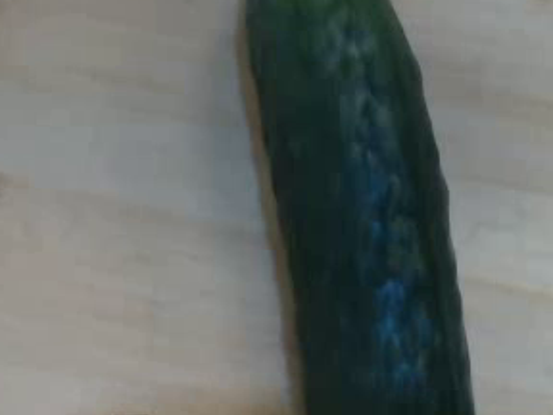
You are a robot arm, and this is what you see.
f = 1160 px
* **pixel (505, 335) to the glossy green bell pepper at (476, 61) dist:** No glossy green bell pepper visible.
* **depth to pixel (87, 127):** 31.4 cm.
* **pixel (154, 83) depth from viewpoint:** 31.5 cm.
